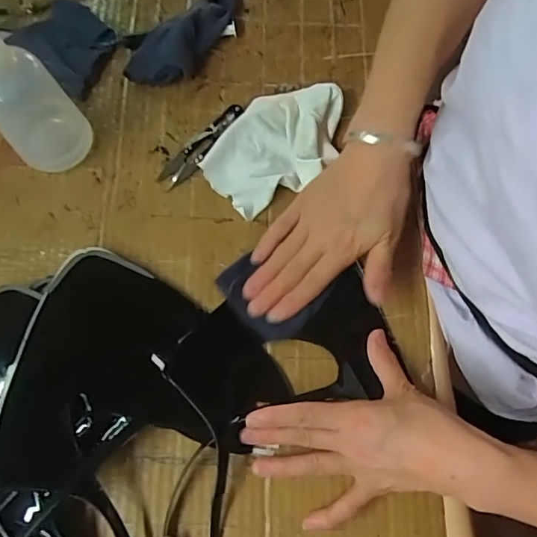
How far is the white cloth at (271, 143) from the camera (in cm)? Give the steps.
Edge pixels: (221, 196), (337, 85)
Real span ≈ 14.6 cm
Apparent span = √((337 - 221)² + (196 - 85)²) = 161 px
Focal length ≈ 480 px
Distance from the camera = focal length · real span / apparent span = 480 · 14.6 / 161 = 43.5 cm
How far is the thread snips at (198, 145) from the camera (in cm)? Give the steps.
Edge pixels: (159, 182), (243, 107)
Real span ≈ 10.3 cm
Apparent span = √((243 - 159)² + (182 - 107)²) = 113 px
Distance from the camera = focal length · real span / apparent span = 480 · 10.3 / 113 = 43.8 cm
